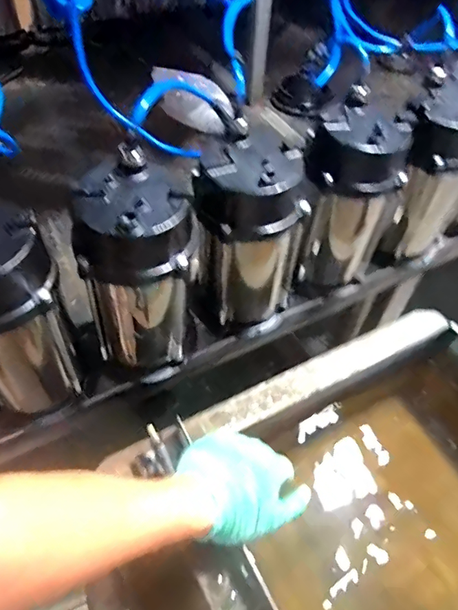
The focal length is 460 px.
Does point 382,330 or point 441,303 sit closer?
point 382,330

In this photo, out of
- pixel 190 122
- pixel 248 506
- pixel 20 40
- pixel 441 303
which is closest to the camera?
pixel 248 506

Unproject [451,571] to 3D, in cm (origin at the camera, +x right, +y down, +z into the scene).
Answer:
(31.8, 38.2, 65.5)

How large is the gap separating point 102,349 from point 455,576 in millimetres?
589

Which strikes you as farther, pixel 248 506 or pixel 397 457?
pixel 397 457

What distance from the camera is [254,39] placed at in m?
0.910

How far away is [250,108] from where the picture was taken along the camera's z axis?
1.044 m

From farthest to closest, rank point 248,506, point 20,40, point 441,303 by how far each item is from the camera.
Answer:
1. point 441,303
2. point 20,40
3. point 248,506

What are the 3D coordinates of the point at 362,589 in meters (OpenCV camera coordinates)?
(0.179, 0.383, 0.615)

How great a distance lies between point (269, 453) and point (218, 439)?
0.190 feet

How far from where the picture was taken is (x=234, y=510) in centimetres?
43.1

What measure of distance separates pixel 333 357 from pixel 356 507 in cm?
21.1

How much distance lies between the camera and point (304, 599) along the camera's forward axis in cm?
62.1

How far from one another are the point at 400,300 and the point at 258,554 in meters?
0.496

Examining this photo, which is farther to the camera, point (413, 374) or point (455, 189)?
point (413, 374)

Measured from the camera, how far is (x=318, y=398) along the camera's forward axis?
2.038 feet

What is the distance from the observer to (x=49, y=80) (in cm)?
103.3

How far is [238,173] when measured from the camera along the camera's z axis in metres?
0.471

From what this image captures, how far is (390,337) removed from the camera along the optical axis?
0.658 meters

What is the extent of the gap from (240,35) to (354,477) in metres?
0.846

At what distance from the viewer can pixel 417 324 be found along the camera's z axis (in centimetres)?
67.0

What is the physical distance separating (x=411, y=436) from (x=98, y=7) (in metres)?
1.131

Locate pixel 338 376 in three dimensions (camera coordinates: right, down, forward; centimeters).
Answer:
(14.8, 9.6, 61.8)
